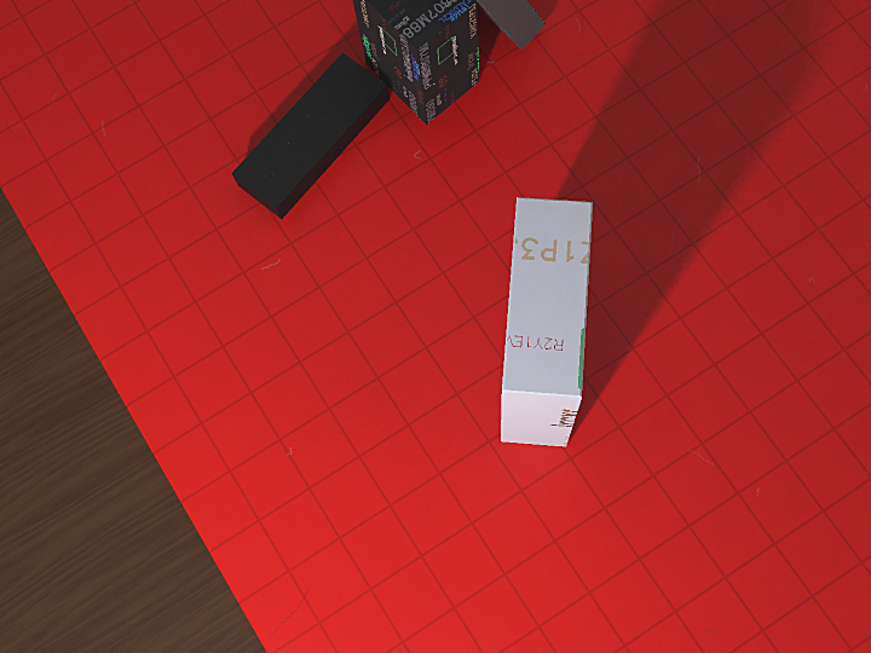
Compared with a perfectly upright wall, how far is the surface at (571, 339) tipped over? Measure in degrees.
90 deg
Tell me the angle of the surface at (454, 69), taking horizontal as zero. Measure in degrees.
90 deg
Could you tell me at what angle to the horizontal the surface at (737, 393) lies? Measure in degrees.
0 deg
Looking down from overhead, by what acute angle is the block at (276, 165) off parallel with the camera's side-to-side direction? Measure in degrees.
51 deg
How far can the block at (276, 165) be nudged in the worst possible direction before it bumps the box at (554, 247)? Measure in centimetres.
12.4 cm
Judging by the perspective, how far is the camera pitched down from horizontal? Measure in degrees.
73 deg
